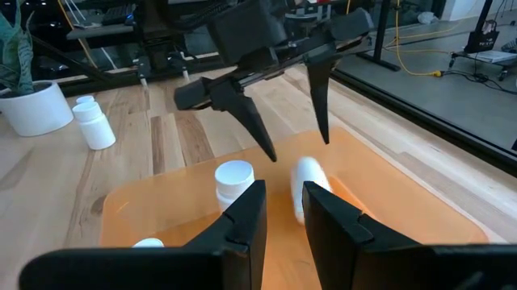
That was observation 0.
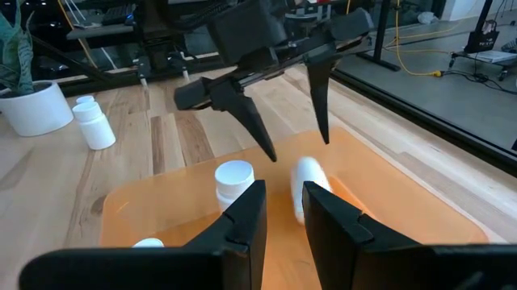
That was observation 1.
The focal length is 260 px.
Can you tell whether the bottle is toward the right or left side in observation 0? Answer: Left.
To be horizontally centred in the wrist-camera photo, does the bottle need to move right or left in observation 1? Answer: Right.
